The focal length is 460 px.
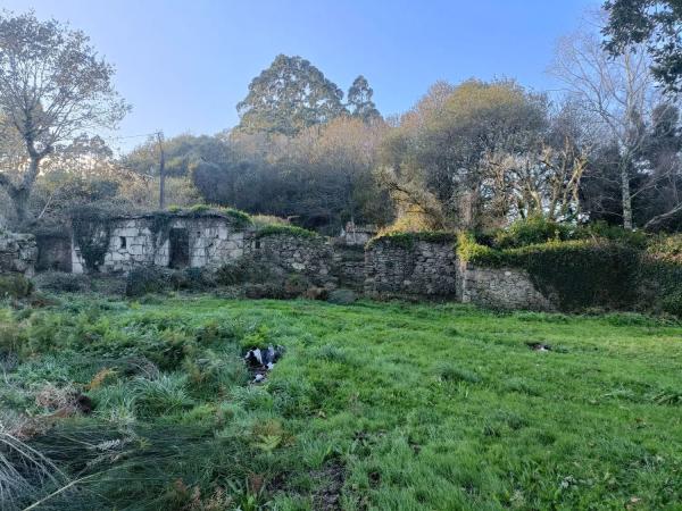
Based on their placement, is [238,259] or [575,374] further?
[238,259]

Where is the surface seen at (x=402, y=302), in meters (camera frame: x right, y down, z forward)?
(1.88, 1.43, 13.94)

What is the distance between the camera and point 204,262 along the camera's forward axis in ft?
60.2

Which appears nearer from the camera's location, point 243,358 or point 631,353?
point 243,358

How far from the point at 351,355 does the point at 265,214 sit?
22413 mm

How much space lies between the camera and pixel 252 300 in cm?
1309

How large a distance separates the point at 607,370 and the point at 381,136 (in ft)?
80.9

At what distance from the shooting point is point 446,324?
1014 cm

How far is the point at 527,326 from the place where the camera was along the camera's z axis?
10266mm

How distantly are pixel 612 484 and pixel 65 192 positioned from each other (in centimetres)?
2673

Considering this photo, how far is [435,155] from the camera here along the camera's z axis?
21.5m

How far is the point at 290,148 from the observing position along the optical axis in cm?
3138

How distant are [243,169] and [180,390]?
25.3m

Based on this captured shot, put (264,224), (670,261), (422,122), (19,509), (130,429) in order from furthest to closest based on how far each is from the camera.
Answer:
(422,122)
(264,224)
(670,261)
(130,429)
(19,509)

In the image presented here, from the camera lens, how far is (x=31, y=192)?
21.7 meters

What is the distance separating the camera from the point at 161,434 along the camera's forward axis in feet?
11.3

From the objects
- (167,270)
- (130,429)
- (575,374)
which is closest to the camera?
(130,429)

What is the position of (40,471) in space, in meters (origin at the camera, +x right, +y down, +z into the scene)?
(-1.79, 1.29, 2.74)

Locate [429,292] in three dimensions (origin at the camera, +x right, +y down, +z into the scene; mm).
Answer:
(3140, 1317, 16406)

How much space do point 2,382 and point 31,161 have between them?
20.4m

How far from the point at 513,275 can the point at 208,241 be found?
37.7ft

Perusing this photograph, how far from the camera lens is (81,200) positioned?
75.9 feet
